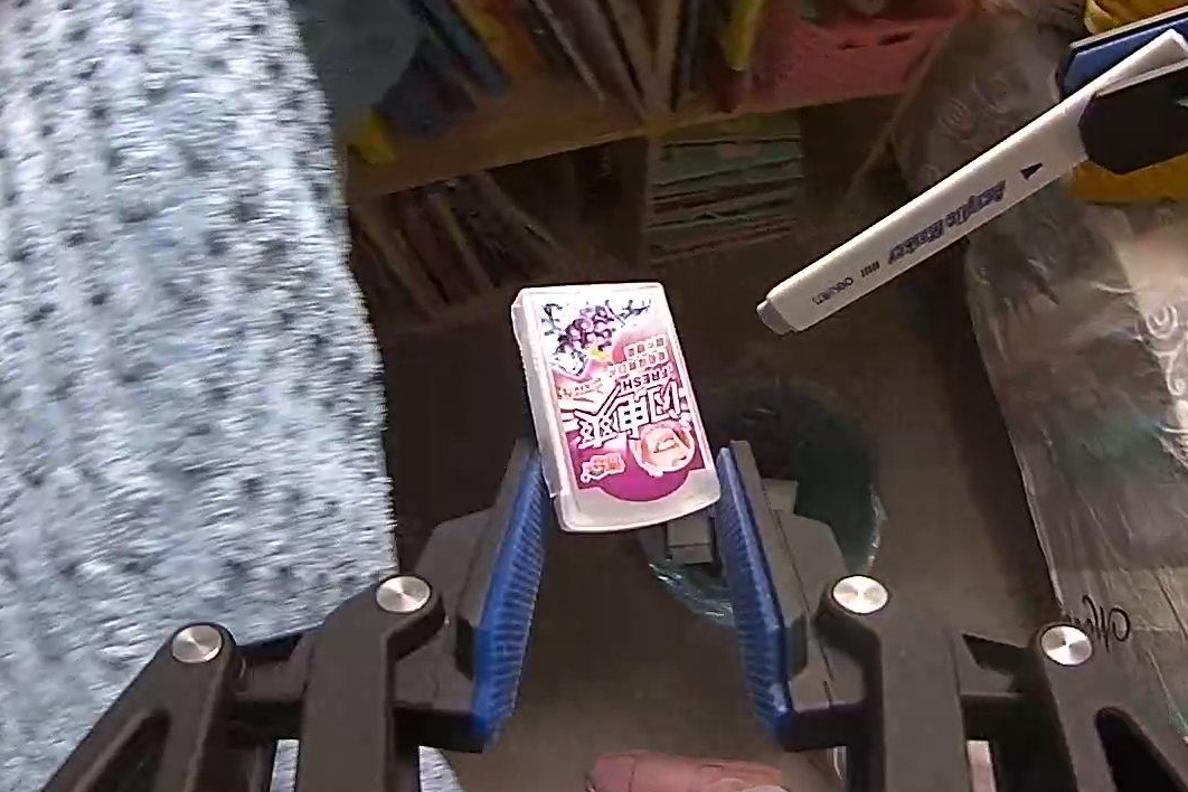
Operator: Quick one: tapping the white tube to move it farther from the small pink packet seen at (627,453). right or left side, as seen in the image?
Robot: left
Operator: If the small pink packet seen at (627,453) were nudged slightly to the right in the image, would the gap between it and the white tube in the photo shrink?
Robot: yes
